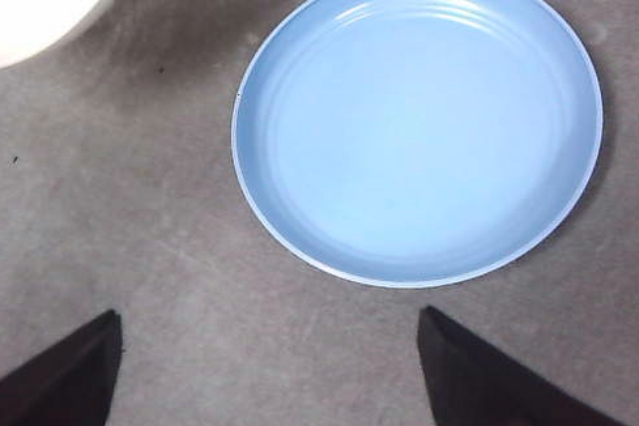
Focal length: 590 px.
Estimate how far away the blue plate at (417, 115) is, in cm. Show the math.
True span ≈ 19.7 cm
Edges: (233, 126), (600, 126)
Apparent span = 600 - 233 = 367 px
Distance = focal length · true span / apparent span = 590 · 19.7 / 367 = 31.7 cm
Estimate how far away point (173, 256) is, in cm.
36.3
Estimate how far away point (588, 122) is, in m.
0.301
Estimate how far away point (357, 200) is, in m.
0.338
